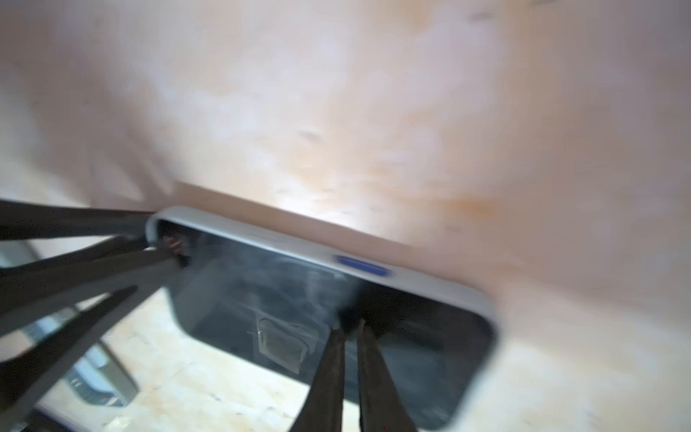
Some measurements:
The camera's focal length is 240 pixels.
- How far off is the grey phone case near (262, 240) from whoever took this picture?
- 10.0 cm
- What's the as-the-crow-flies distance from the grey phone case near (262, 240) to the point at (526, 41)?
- 10.5 cm
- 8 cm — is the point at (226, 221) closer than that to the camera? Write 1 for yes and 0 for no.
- 0
